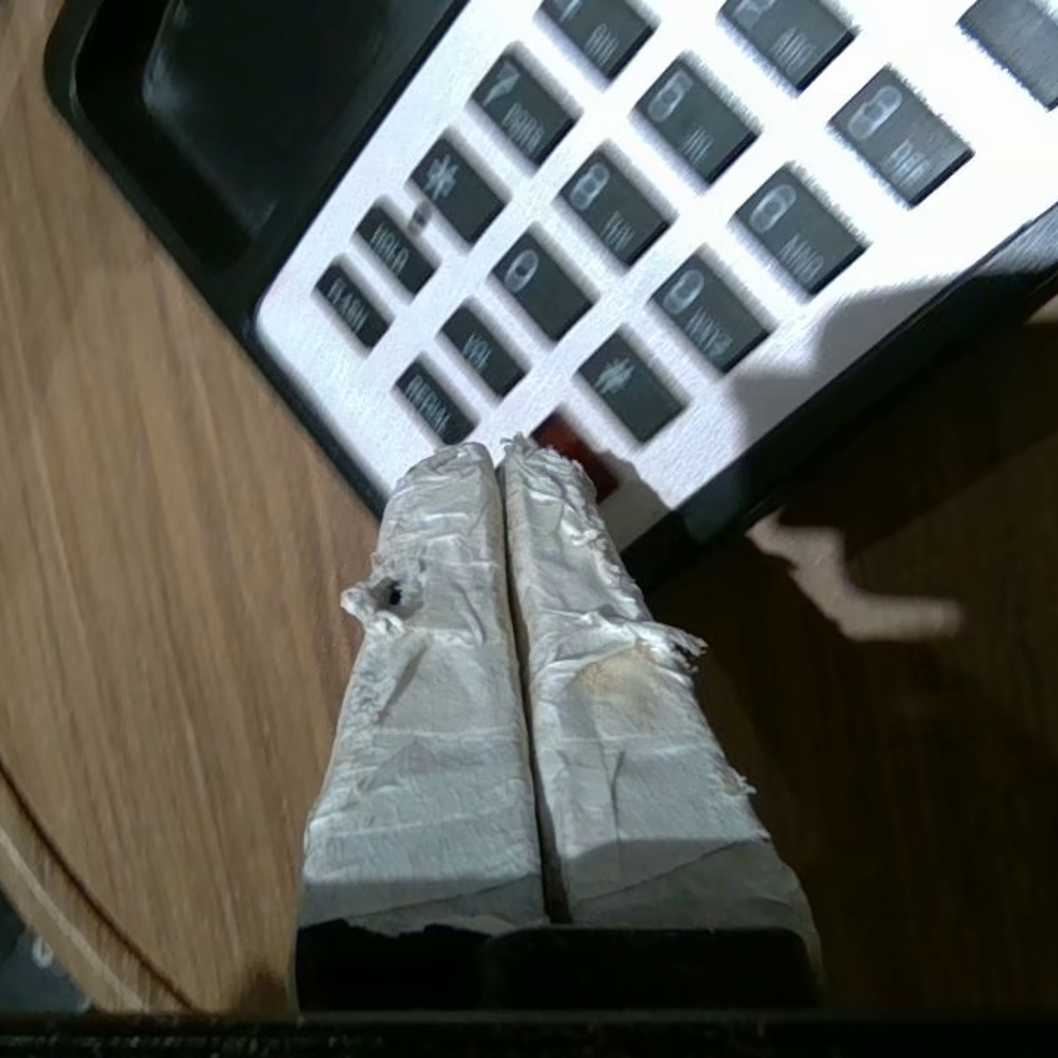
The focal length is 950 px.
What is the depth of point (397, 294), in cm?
14.4
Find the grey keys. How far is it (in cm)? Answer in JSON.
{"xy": [616, 227], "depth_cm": 12.4}
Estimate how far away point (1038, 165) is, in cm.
10.1
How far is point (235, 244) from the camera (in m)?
0.168
